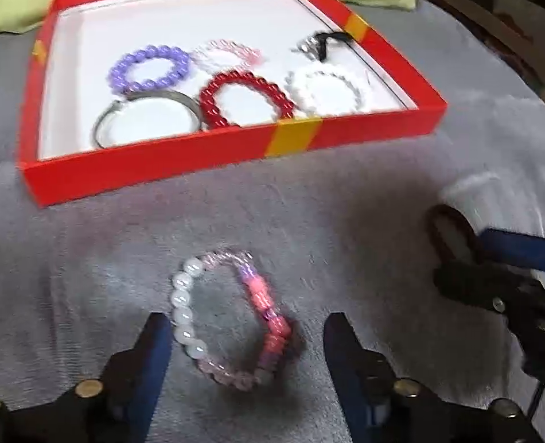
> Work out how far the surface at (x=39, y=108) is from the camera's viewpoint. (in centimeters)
17.7 cm
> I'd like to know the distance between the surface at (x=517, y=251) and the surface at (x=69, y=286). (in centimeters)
22.6 cm
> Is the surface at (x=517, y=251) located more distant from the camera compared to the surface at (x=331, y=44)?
No
